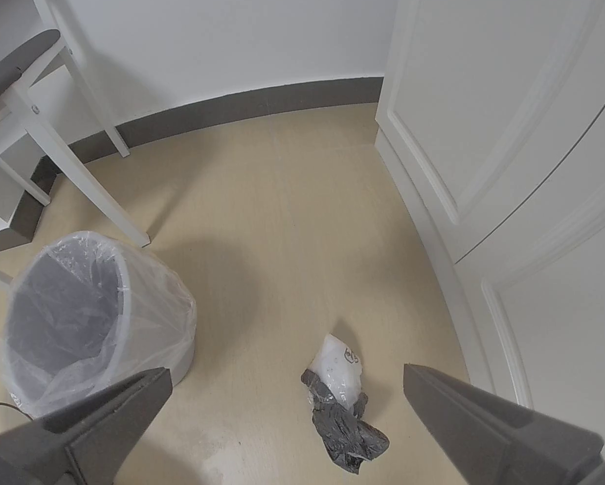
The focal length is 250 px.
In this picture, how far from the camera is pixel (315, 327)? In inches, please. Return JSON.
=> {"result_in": 17.6}
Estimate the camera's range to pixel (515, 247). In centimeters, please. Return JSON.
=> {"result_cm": 26.4}
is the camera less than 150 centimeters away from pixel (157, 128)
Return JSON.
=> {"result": true}
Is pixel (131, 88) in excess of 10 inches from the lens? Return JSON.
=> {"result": true}
